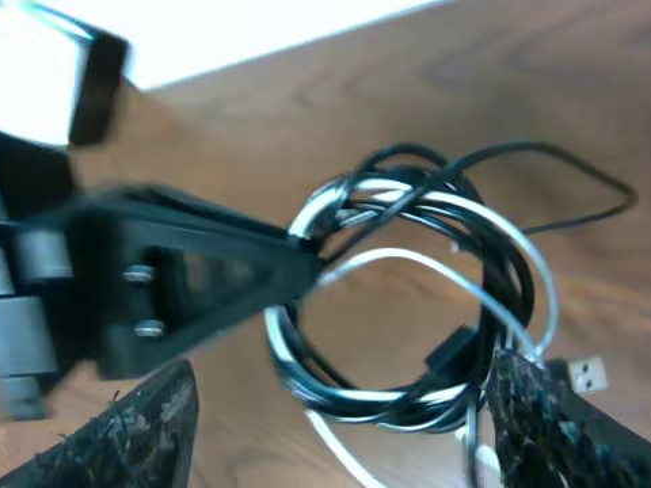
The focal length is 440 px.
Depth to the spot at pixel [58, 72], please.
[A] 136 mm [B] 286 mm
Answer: [A]
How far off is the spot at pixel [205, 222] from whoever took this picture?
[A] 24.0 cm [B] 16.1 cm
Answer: [B]
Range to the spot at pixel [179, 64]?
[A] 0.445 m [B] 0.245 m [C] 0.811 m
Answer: [C]
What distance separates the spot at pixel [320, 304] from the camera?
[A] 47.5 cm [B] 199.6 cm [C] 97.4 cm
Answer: [A]
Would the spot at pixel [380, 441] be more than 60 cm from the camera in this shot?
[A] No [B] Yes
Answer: [A]
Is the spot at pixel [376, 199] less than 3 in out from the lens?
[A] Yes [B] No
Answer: [B]
